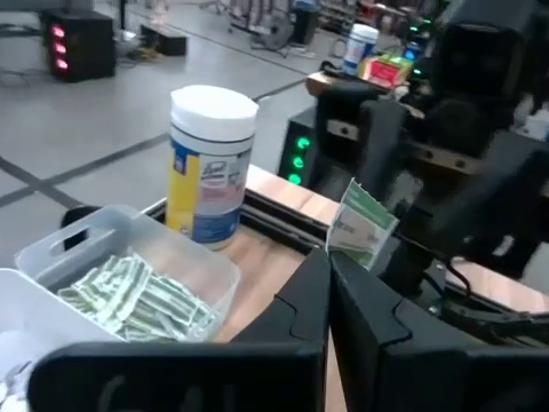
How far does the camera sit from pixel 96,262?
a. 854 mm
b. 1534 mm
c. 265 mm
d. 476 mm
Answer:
d. 476 mm
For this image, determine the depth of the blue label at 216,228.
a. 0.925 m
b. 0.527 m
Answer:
b. 0.527 m
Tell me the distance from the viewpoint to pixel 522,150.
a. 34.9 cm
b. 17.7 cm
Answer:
b. 17.7 cm
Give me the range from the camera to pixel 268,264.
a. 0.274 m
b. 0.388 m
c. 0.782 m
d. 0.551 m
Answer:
d. 0.551 m
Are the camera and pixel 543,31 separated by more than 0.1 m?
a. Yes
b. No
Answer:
a. Yes
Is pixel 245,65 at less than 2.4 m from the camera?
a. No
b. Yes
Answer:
a. No
